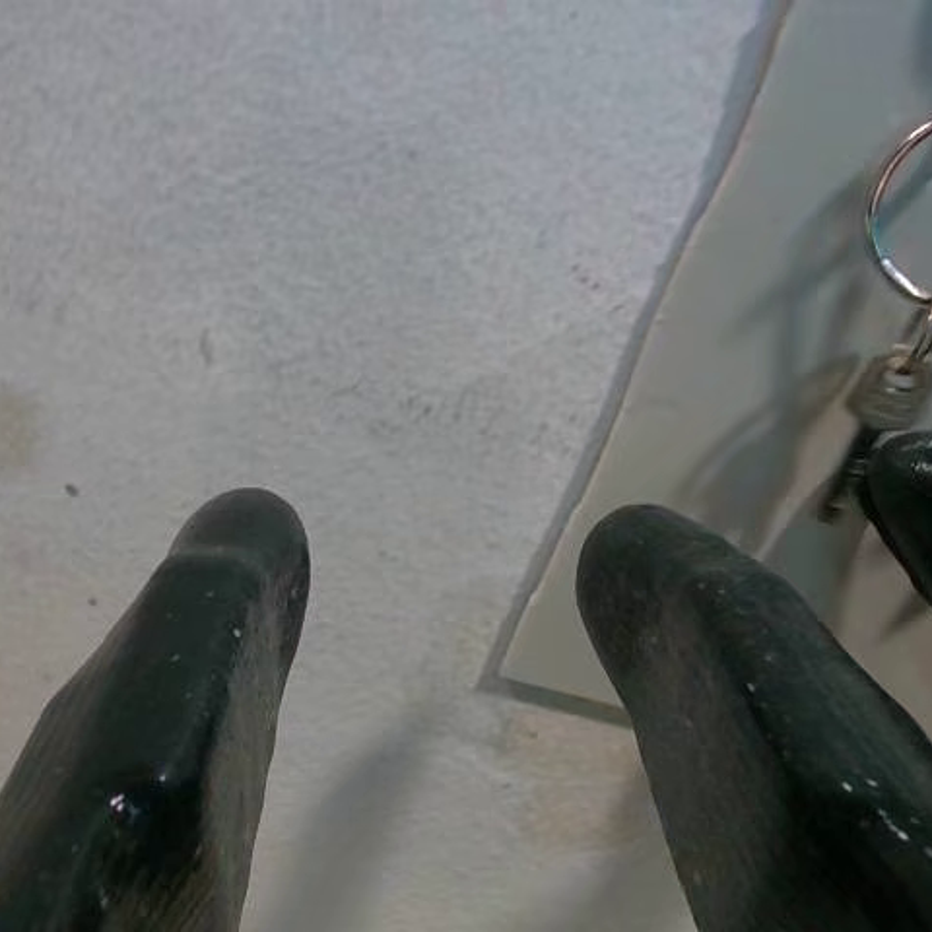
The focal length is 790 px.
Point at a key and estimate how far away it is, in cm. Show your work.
Location: (894, 389)
Endpoints: (820, 512), (910, 362)
Size in the image = √((910 − 820)² + (512 − 362)²) = 175 px
Real size ≈ 4.0 cm
Distance from the camera = focal length × real size ÷ size in the image = 790 × 4.0 ÷ 175 = 18.1 cm
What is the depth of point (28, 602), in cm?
21.9
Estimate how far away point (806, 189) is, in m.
0.165
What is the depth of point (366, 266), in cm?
17.8
